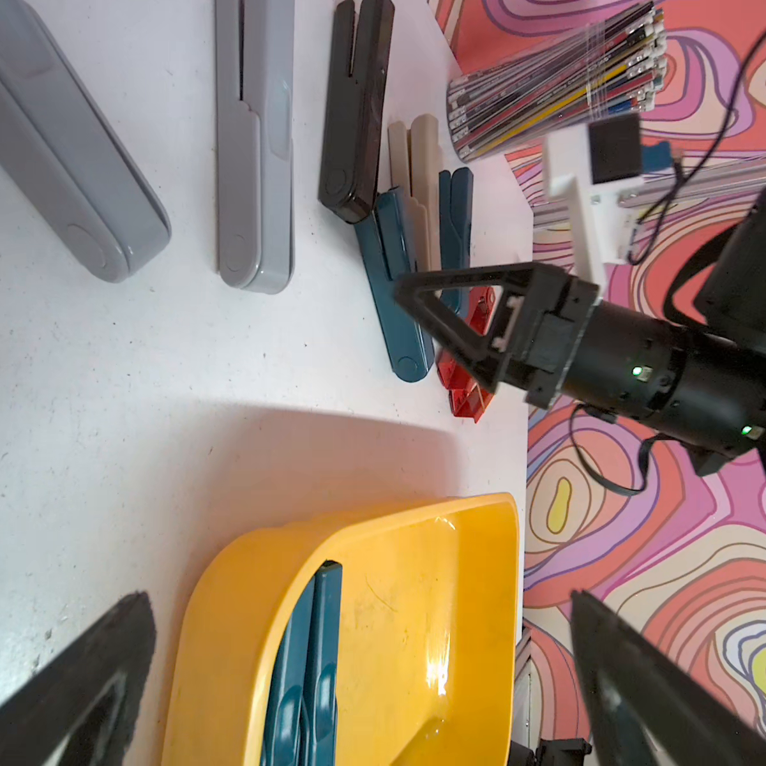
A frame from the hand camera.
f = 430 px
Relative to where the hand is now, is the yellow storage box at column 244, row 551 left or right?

Left

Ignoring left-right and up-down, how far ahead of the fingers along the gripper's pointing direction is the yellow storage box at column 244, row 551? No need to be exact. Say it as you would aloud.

Eight centimetres

